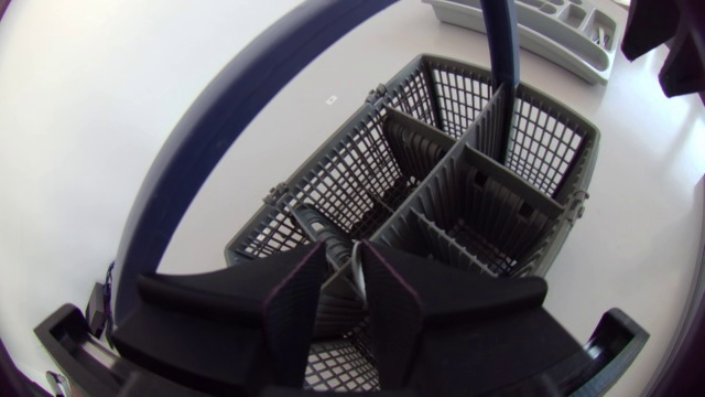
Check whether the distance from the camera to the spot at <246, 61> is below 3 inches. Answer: yes
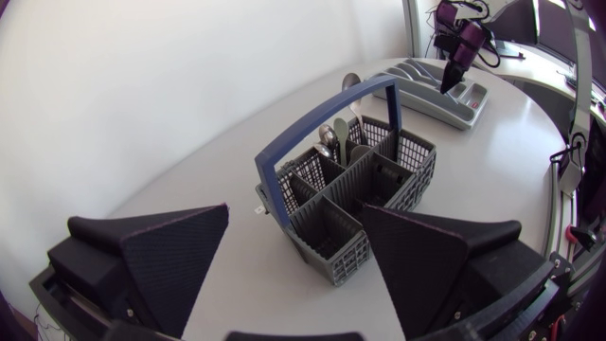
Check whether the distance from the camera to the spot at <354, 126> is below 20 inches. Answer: yes
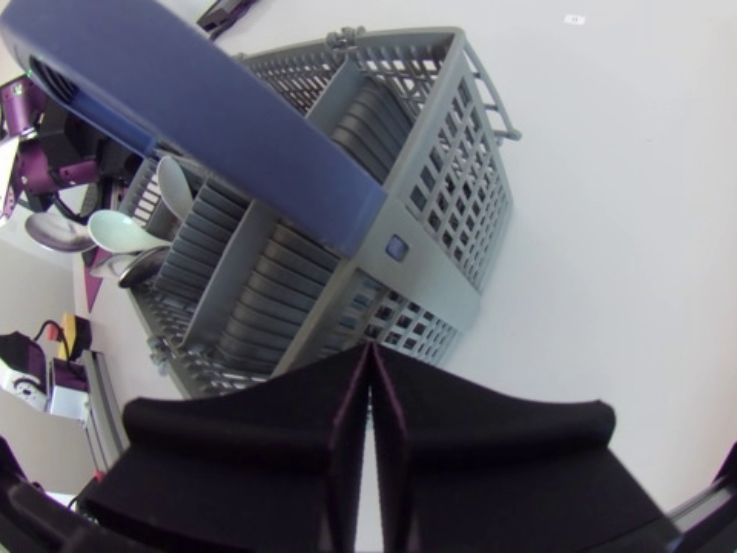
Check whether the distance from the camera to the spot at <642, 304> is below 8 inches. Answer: yes
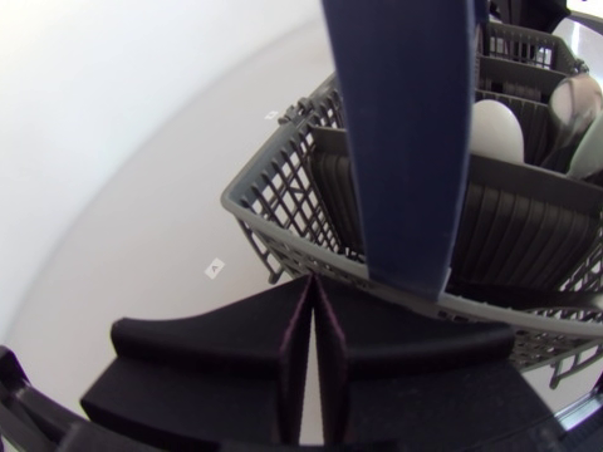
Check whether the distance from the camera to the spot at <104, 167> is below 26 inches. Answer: yes
